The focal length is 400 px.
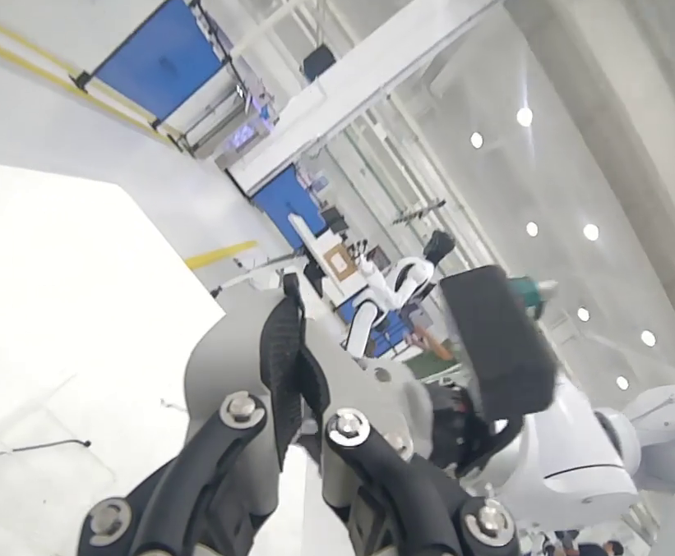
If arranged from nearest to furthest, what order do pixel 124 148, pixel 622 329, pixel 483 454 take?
pixel 483 454 → pixel 124 148 → pixel 622 329

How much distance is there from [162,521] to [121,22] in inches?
140.13

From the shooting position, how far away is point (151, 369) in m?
0.438

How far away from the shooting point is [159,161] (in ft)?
11.502

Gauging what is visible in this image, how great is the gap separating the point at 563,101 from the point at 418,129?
177.1 cm

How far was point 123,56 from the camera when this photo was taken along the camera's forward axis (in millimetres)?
2983

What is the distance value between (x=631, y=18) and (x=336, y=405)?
452.4 cm

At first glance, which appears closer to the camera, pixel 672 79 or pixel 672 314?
pixel 672 79

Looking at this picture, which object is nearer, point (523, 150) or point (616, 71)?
point (616, 71)

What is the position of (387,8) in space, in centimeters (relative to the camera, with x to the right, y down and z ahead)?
(55.2, -303.8, 473.2)

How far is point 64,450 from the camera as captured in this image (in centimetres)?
26.8

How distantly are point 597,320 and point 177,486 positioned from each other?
20.889 feet

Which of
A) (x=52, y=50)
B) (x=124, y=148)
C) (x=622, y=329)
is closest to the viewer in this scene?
(x=52, y=50)

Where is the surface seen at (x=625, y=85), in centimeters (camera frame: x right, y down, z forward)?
(240.7, -162.1, 354.1)

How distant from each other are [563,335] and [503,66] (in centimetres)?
352.8

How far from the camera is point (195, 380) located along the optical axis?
99 millimetres

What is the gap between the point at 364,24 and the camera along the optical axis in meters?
4.893

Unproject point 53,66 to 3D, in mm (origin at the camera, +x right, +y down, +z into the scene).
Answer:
(-1966, -1481, 2608)

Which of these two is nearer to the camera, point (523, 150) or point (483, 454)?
point (483, 454)

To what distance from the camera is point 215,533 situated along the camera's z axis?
69mm

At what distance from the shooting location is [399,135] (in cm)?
581.9

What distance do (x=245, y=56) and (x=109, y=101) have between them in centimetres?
237.8

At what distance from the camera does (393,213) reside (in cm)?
608.8
